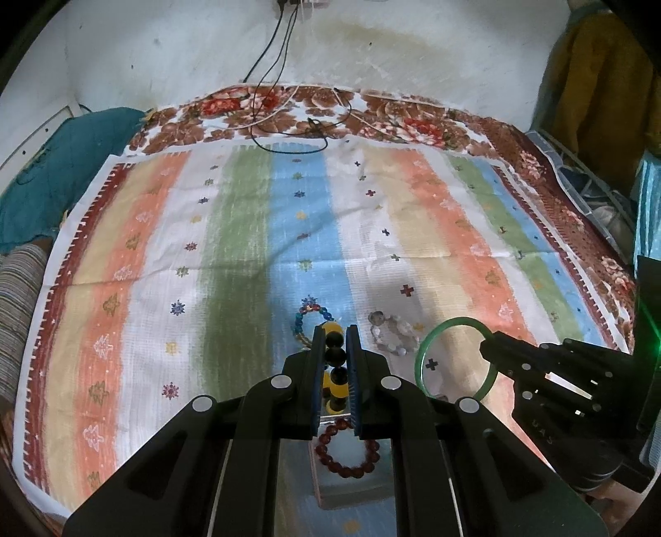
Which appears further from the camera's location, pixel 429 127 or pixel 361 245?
pixel 429 127

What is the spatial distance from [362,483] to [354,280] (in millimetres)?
268

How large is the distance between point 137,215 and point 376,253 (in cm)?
47.0

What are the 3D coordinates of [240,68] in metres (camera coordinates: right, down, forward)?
(-0.320, -0.694, 0.611)

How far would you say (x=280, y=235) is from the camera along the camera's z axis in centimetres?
39.7

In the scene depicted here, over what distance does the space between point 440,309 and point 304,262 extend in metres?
0.21

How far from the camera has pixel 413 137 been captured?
69.5 centimetres

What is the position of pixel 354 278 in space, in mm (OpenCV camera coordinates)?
(28, 8, 365)

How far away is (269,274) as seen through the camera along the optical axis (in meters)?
0.35

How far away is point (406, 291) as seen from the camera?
0.36 meters

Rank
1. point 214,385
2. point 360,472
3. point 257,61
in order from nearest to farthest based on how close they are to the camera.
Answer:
point 360,472
point 214,385
point 257,61

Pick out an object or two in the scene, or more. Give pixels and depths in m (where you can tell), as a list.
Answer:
- multicoloured bracelet [312, 320]
- pale bracelet [392, 336]
- striped cloth [248, 231]: 0.394 m

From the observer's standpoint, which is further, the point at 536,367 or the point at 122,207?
the point at 122,207

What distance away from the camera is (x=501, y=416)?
252 mm

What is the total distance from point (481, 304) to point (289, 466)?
362 mm

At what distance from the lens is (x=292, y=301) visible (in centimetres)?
33.3

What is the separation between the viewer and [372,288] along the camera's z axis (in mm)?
357

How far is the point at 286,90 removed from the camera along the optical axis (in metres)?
0.69
